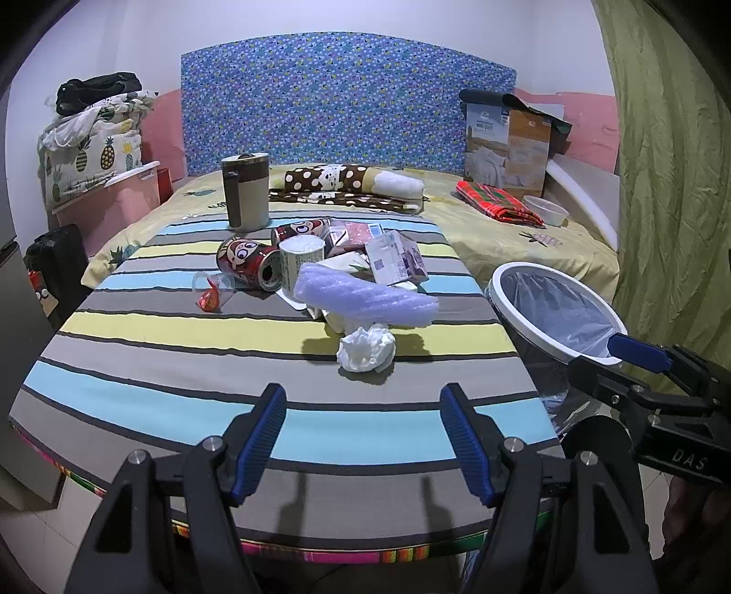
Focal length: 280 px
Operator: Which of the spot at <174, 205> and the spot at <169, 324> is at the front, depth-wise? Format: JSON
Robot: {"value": "spot at <169, 324>"}
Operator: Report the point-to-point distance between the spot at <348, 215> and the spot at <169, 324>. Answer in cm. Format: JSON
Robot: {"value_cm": 39.8}
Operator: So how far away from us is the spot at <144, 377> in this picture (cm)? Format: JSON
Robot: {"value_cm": 19.5}
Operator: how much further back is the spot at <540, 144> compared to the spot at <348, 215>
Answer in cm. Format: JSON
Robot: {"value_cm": 44.7}
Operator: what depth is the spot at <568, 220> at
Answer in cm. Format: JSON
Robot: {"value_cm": 103.8}
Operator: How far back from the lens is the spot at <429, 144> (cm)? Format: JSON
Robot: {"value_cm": 135.4}
